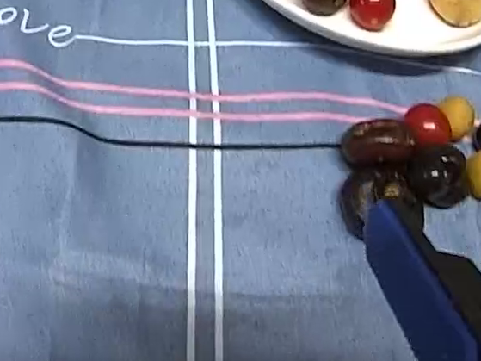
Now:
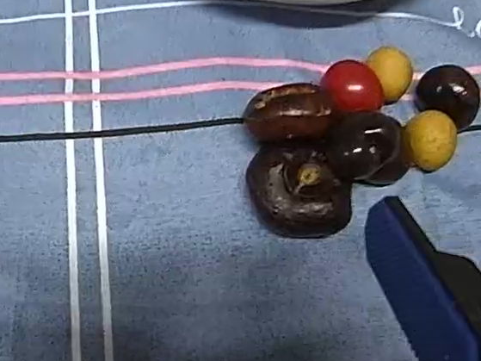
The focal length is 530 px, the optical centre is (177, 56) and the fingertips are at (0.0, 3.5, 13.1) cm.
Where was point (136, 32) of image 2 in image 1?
[250, 64]
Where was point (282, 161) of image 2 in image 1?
[373, 179]
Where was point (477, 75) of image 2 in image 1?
out of view
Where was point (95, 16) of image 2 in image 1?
[214, 47]
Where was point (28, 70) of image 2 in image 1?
[156, 86]
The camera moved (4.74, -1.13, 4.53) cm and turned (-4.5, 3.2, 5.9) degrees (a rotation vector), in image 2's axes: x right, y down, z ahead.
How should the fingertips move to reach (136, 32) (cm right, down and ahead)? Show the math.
Match in image 1: (250, 64)
Lens distortion: small
With the camera's turn undone = (250, 64) rotated by (4.5, -3.2, -5.9) degrees = (219, 16)
Parallax in x = 219 − 136 = 83 px
Pixels from centre = 219 − 177 = 42 px
Depth = (focal length × move right − pixels from centre × move ahead) / parallax = (530 × 4.74 − 42 × 4.53) / 83 = (2512.2 − 190.26) / 83 = 2321.94 / 83 = 28.0 cm
Right of the camera = (x − centre x) × depth / focal length = (136 − 177) × 28.0 / 530 = -2.2 cm
Down from the camera = (y − centre y) × depth / focal length = (32 − 56) × 28.0 / 530 = -1.3 cm
From the fingertips = (right, down, depth) − fingertips = (-2.2, -1.3, 28.0) − (0.0, 3.5, 13.1) = (-2.2, -4.8, 14.9) cm
Between the fingers? no
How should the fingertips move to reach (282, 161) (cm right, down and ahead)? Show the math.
Match in image 1: (373, 179)
Lens distortion: too large to triangulate
Estimated depth ≈ 22.0 cm
Right of the camera ≈ 4.5 cm
Down from the camera ≈ 4.5 cm
From the fingertips = (right, down, depth) − fingertips = (4.5, 4.5, 22.0) − (0.0, 3.5, 13.1) = (4.5, 1.0, 8.9) cm
Between the fingers? no
